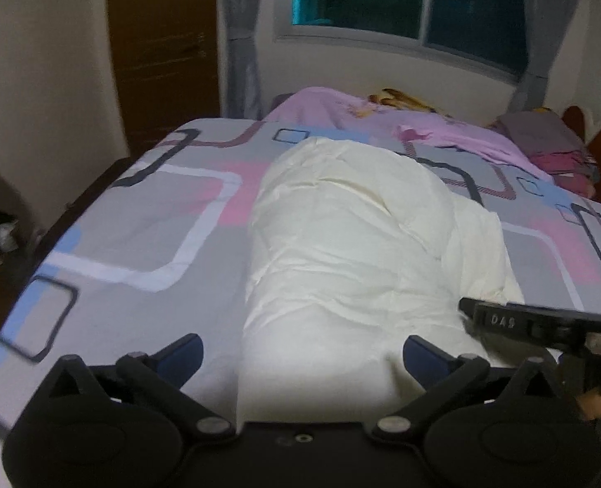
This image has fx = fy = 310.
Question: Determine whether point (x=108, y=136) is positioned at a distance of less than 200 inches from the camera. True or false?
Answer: True.

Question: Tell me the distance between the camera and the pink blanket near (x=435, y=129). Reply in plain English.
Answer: It's 31.3 inches away.

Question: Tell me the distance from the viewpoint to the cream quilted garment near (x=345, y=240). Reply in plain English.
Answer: 8.1 inches.

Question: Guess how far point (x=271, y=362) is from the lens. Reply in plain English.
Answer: Maybe 6.2 inches.

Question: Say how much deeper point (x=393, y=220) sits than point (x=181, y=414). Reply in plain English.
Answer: 6.3 inches, approximately.

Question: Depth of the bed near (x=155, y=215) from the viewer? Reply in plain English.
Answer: Estimated at 15.3 inches.

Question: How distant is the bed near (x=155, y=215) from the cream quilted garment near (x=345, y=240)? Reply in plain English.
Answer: roughly 11.6 inches

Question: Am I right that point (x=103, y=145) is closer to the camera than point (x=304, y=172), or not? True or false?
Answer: False.

